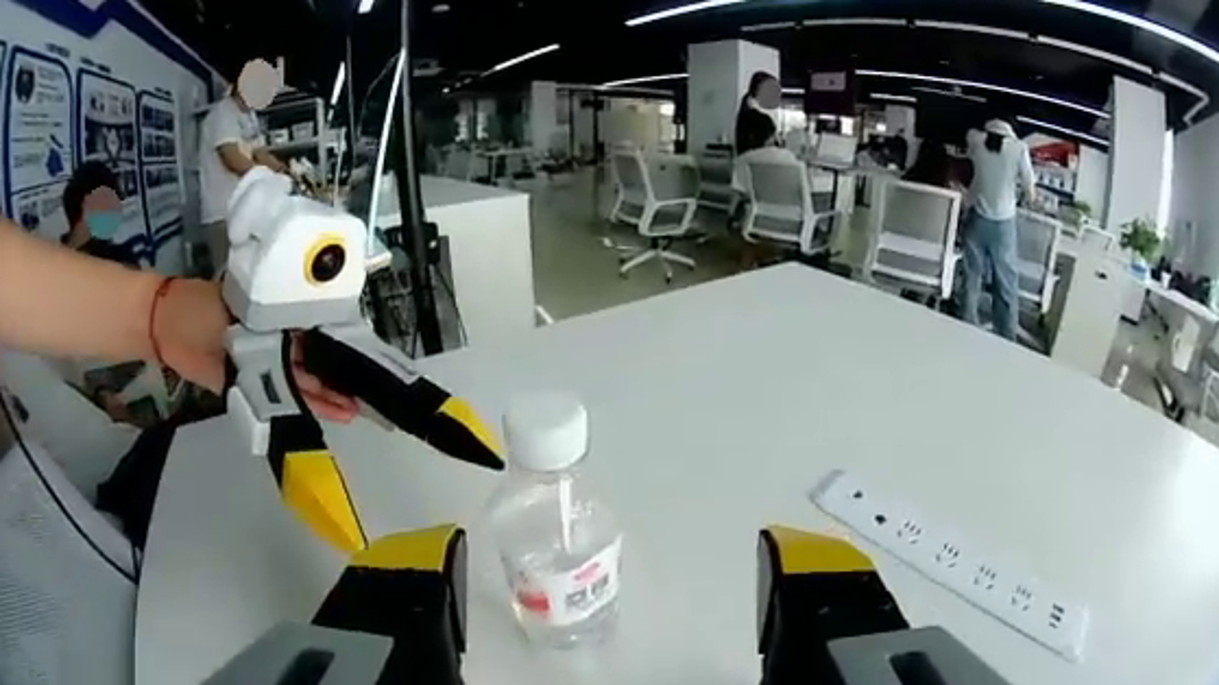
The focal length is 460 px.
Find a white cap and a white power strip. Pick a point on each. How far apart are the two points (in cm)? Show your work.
White cap: at (546, 426), depth ≈ 16.0 cm
White power strip: at (938, 553), depth ≈ 26.0 cm
Offset across the image ≈ 32.0 cm
Depth offset = 26.0 - 16.0 = 10.0 cm
Distance = √(offset across the image² + depth offset²) = √(32.0² + 10.0²) = 33.5 cm
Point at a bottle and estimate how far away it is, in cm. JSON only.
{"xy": [557, 535], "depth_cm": 17.4}
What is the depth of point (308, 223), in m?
0.18
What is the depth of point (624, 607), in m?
0.26
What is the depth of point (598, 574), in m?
0.19
